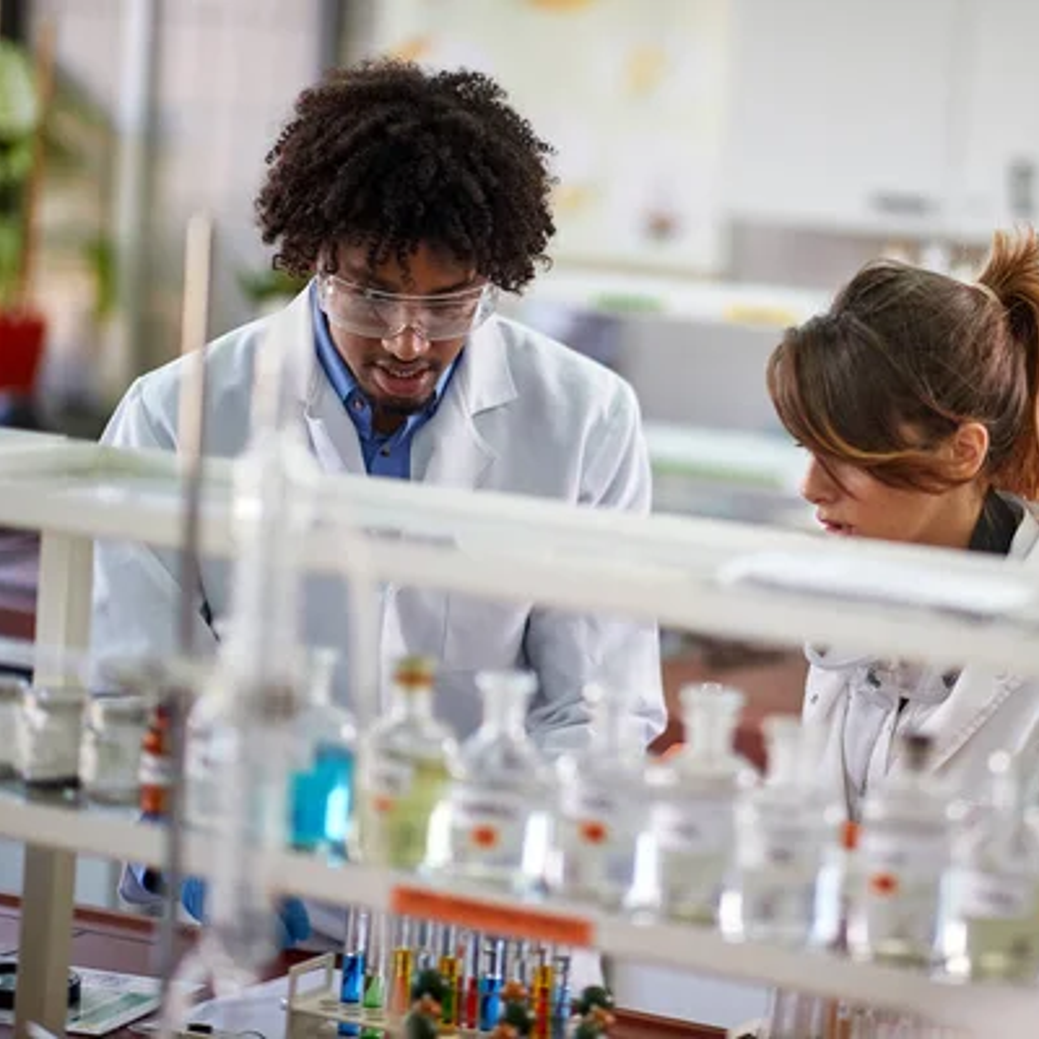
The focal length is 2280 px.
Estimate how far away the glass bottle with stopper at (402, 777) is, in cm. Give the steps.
Opposite edges: (416, 656), (402, 871)
True size ≈ 17.0 cm
Apparent size = √((416 - 402)² + (871 - 656)²) = 215 px
Distance from the camera = focal length × true size / apparent size = 2280 × 17.0 / 215 = 180.3 cm
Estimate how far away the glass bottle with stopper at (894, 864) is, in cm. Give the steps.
Opposite edges: (920, 732), (885, 964)
True size ≈ 17.6 cm
Apparent size = √((920 - 885)² + (964 - 732)²) = 235 px
Distance from the camera = focal length × true size / apparent size = 2280 × 17.6 / 235 = 170.8 cm
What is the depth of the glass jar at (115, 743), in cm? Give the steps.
Opposite edges: (121, 695), (105, 803)
True size ≈ 9.3 cm
Apparent size = √((121 - 105)² + (803 - 695)²) = 109 px
Distance from the camera = focal length × true size / apparent size = 2280 × 9.3 / 109 = 194.5 cm
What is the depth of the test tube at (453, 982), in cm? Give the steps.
Opposite edges: (455, 927), (445, 1025)
True size ≈ 9.3 cm
Apparent size = √((455 - 445)² + (1025 - 927)²) = 99 px
Distance from the camera = focal length × true size / apparent size = 2280 × 9.3 / 99 = 214.2 cm
